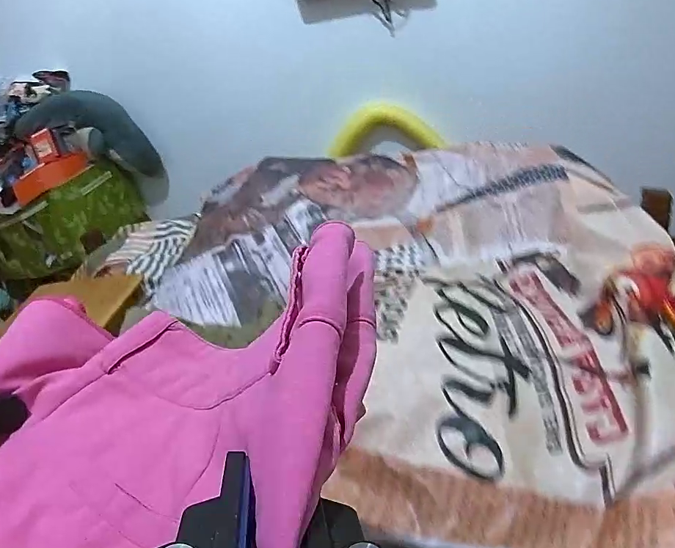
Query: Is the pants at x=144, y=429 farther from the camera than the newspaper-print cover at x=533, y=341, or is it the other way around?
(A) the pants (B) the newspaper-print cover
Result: B
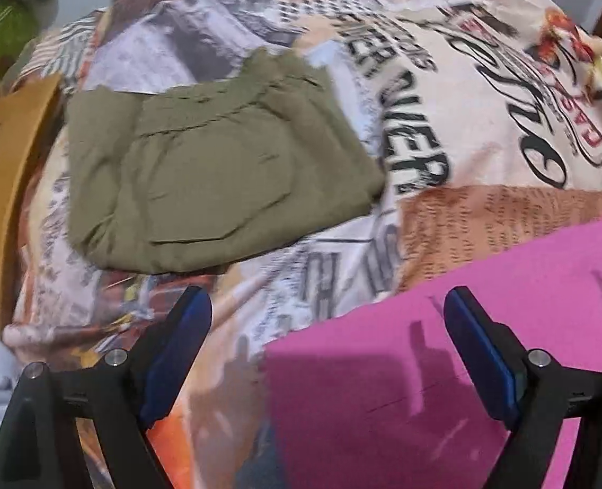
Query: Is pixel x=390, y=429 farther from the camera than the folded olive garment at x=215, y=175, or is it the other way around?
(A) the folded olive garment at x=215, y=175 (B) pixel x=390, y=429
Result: A
